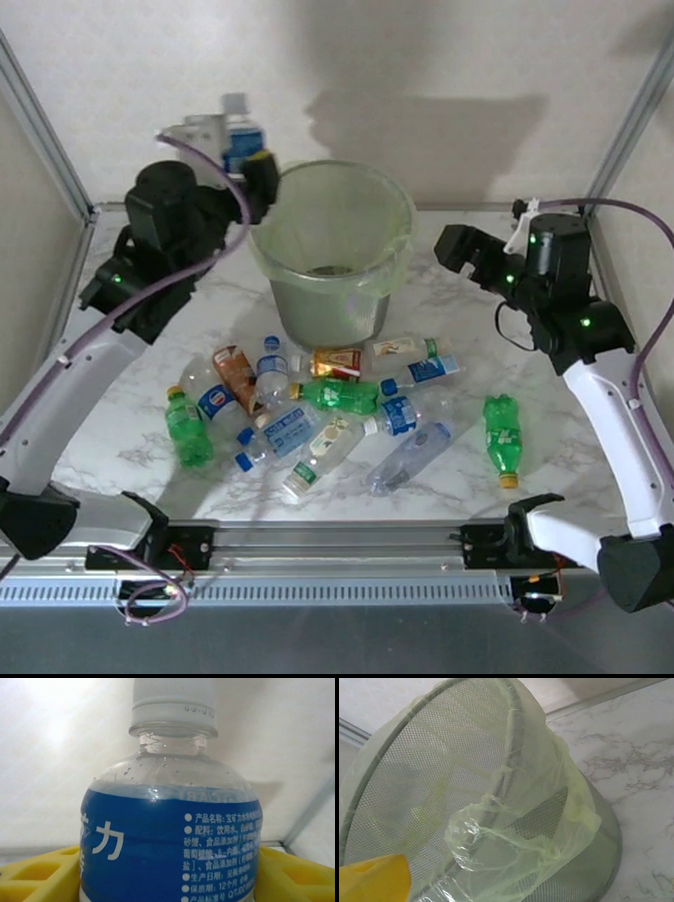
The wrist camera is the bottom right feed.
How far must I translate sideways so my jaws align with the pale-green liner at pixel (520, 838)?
Left 1.6 cm.
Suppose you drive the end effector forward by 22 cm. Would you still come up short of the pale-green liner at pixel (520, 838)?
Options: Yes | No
No
